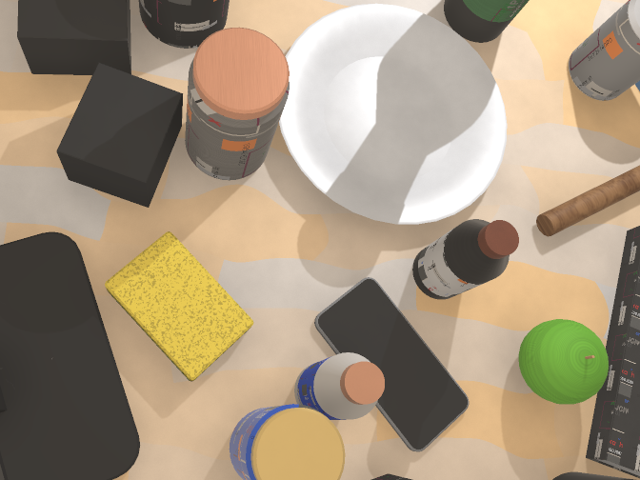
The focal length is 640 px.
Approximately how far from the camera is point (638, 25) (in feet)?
2.106

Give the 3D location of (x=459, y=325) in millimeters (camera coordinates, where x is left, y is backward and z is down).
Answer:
(-138, -632, 84)

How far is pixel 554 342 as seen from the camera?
0.579m

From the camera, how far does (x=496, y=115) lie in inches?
26.94

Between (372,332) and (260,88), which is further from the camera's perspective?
(372,332)

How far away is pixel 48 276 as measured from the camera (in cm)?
54.8

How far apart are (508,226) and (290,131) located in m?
0.229

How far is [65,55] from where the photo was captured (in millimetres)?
579

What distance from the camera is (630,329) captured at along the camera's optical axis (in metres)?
0.638

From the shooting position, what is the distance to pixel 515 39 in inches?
29.25

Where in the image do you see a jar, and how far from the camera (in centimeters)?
(234,102), 48.5 centimeters

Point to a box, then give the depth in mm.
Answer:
(121, 135), 536 mm

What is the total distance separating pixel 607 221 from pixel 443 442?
308mm

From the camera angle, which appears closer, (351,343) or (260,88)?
(260,88)

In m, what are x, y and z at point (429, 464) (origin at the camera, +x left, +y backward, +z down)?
(-0.100, -0.589, 0.207)

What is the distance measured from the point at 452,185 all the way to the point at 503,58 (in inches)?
7.21

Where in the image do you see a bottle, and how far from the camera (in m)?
[465,258], 0.542 m

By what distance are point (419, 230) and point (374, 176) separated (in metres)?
0.071

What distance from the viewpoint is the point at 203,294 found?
558 mm
